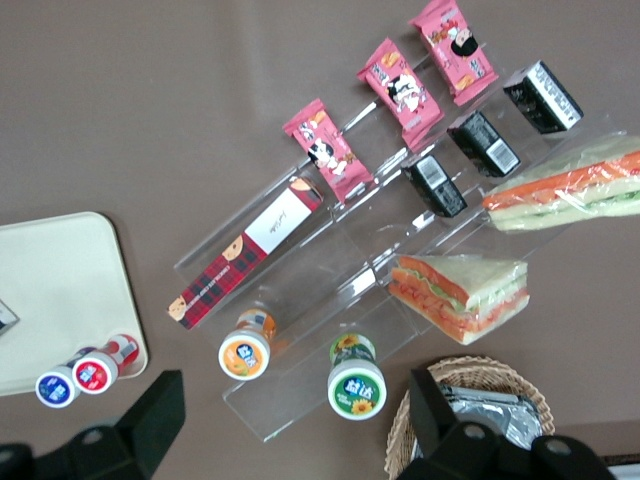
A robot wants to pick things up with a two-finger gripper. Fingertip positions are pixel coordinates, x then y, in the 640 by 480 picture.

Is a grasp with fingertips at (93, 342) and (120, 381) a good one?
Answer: Yes

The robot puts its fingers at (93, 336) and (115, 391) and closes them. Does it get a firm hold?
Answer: Yes

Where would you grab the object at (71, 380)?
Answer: [[69, 349], [91, 399]]

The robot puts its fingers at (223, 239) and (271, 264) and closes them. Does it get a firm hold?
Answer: Yes

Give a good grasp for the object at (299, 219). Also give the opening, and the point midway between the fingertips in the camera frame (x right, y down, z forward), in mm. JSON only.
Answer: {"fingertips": [[229, 234], [265, 268]], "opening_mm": 61, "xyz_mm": [-97, 14, 489]}

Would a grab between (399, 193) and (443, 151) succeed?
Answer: Yes

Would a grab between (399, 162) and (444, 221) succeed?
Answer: Yes

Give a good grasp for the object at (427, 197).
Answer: [[412, 199], [450, 170]]

